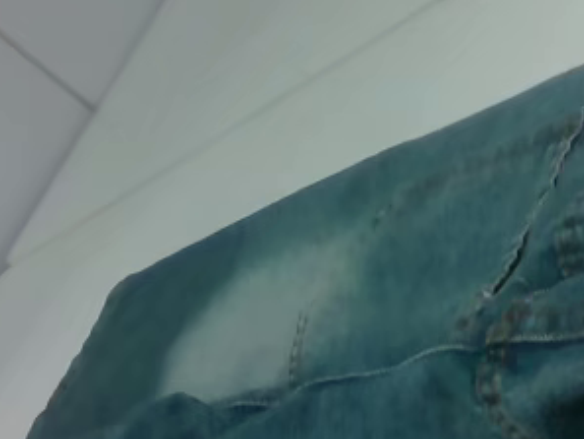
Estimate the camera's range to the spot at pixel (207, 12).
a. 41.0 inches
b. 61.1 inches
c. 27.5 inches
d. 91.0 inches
a.

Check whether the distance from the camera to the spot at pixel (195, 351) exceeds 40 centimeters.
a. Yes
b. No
a.

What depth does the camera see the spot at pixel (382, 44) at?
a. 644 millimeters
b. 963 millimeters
a.

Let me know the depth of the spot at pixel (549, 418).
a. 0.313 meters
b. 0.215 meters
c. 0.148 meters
a.

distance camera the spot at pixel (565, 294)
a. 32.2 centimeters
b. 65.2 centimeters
a.

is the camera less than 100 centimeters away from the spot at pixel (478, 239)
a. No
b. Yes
b.

